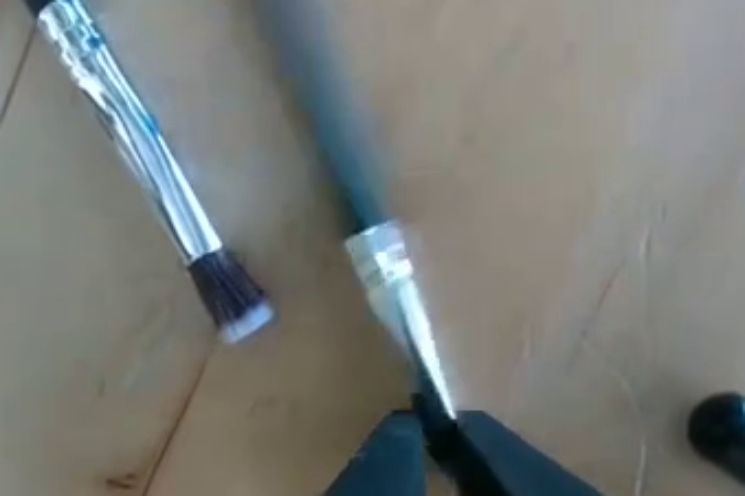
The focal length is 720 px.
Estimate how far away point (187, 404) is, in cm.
10.4
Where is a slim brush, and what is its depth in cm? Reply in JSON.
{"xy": [234, 297], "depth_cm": 9.8}
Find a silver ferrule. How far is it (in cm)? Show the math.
Position in the image: (71, 31)
Edges: (53, 0), (203, 253)
Size in the image = √((203 − 53)² + (253 − 0)²) = 294 px
Real size ≈ 3.9 cm
Distance from the camera = focal length × real size / size in the image = 720 × 3.9 / 294 = 9.6 cm
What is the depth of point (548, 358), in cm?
10.4
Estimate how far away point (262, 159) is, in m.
0.100
